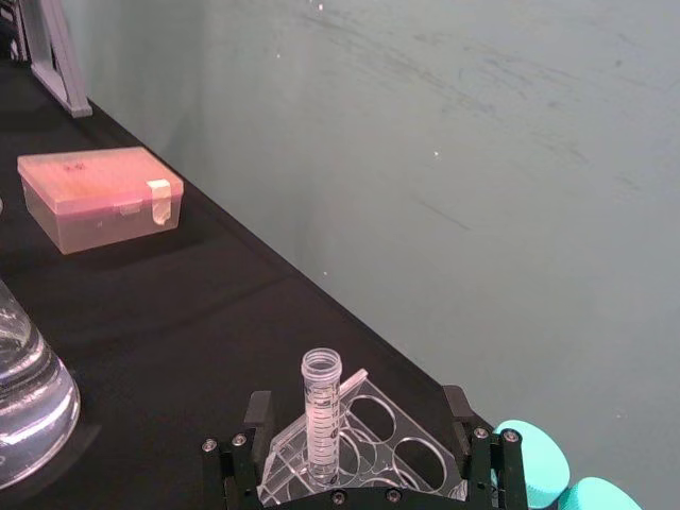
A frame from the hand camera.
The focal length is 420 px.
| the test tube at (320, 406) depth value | 0.194 m. |
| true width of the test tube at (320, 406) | 0.017 m. |
